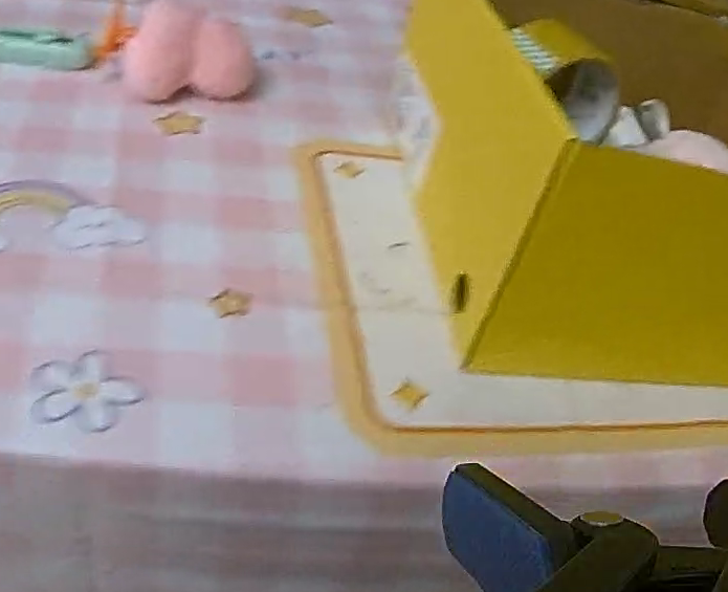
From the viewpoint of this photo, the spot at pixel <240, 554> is 0.292 meters away.
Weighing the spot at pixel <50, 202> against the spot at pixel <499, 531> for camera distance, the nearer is the spot at pixel <499, 531>.
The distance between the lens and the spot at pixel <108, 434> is 0.264 meters.
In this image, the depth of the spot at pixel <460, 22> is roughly 0.363 meters.
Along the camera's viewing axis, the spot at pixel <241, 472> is 0.269 meters out.
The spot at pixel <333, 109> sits 0.470 meters from the camera.
